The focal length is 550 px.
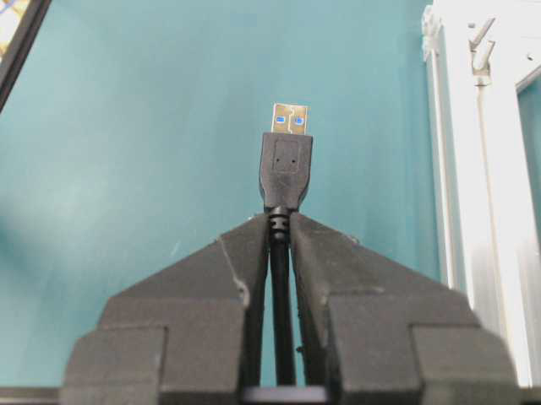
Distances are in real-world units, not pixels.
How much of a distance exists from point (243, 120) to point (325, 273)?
17.0 cm

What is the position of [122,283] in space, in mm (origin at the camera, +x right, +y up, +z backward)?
(-57, -29, -217)

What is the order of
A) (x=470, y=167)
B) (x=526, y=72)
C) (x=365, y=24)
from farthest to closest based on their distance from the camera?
(x=365, y=24) → (x=526, y=72) → (x=470, y=167)

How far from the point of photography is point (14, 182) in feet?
0.777

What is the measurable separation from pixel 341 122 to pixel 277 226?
0.110 metres

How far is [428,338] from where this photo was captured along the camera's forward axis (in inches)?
2.80

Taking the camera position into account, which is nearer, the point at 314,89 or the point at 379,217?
the point at 379,217

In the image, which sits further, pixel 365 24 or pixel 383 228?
pixel 365 24

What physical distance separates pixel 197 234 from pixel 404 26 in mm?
153

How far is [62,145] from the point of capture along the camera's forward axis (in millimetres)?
245

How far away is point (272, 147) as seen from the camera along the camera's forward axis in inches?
6.51

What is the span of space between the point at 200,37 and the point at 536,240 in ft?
0.589

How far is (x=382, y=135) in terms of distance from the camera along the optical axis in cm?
25.0

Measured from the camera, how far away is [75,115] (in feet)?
0.829

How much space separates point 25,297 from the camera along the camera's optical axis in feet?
0.704

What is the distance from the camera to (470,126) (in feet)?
0.743

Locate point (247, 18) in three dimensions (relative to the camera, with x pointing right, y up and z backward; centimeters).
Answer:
(-1.0, 9.8, -28.1)

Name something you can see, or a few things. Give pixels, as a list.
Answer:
- wire (286,165)
